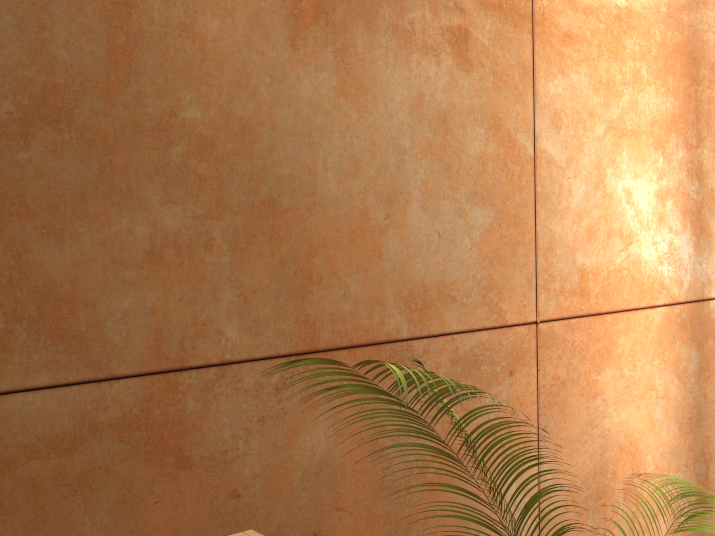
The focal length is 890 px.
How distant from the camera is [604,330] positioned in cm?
212

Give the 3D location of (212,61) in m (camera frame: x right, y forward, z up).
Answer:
(-0.24, 1.43, 0.34)

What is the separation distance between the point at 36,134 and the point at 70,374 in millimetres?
353

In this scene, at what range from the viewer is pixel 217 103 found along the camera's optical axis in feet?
4.71

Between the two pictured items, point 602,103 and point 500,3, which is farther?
point 602,103

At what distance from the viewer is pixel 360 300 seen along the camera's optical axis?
1.64m

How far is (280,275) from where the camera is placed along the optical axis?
1527 millimetres

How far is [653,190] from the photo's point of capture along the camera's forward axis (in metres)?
2.23

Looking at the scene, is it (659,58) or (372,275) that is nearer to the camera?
(372,275)

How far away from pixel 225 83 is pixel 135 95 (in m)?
0.16

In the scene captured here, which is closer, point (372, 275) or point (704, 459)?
point (372, 275)

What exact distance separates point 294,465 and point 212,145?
22.6 inches

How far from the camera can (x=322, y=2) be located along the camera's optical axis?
1564 millimetres

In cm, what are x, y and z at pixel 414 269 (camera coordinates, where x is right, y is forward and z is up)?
(11, 173, 0)

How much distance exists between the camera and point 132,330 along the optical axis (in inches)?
53.4

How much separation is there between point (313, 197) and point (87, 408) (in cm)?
53

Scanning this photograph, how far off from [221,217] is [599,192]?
3.36 feet

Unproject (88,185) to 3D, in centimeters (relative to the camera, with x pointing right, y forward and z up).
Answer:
(-40, 130, 12)

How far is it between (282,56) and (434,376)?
0.68 metres

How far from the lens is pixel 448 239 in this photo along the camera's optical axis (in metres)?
1.78

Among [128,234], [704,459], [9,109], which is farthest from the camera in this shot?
[704,459]

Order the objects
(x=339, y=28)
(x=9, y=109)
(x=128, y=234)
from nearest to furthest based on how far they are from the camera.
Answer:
1. (x=9, y=109)
2. (x=128, y=234)
3. (x=339, y=28)

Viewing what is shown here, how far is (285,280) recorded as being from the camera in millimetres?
1535
